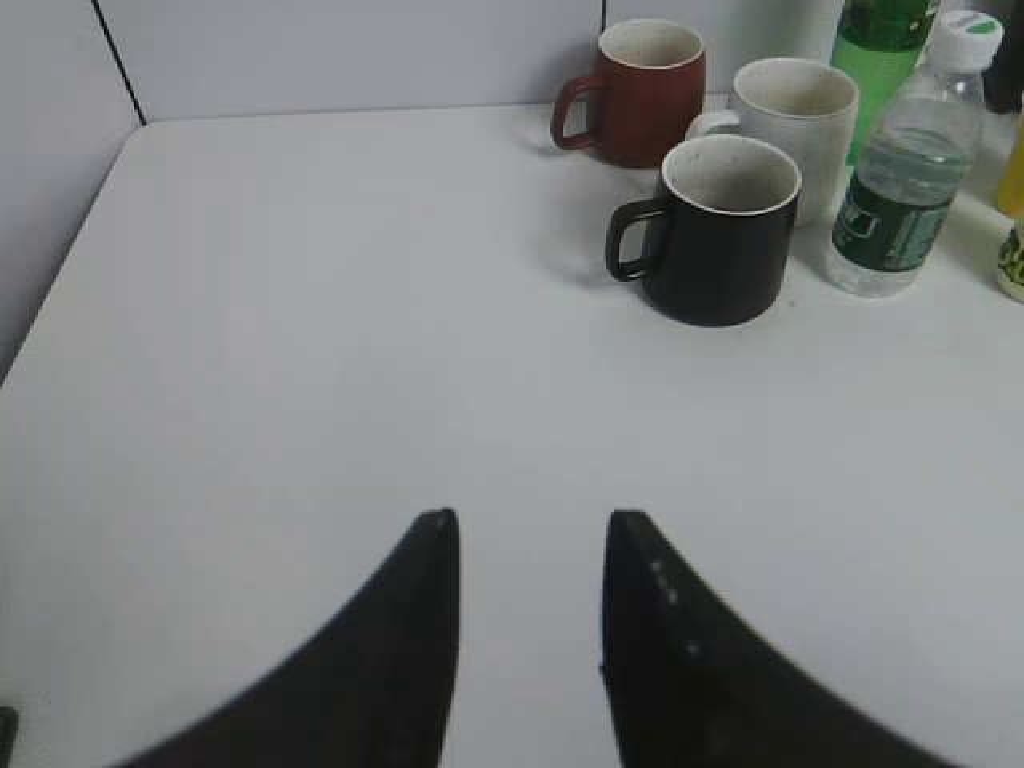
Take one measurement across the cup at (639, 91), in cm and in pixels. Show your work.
Physical size: about 9.0 cm
Edge pixels: (586, 76), (700, 108)
Size in pixels = sqrt((700 - 586)^2 + (108 - 76)^2) = 118 px
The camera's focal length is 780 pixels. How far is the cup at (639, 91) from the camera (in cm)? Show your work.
Distance from the camera = focal length * physical size / size in pixels = 780 * 9.0 / 118 = 59.5 cm
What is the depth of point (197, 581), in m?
0.378
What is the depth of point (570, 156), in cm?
63.3
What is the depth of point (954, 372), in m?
0.460
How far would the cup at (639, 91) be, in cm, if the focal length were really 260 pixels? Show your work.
Distance from the camera = focal length * physical size / size in pixels = 260 * 9.0 / 118 = 19.8 cm
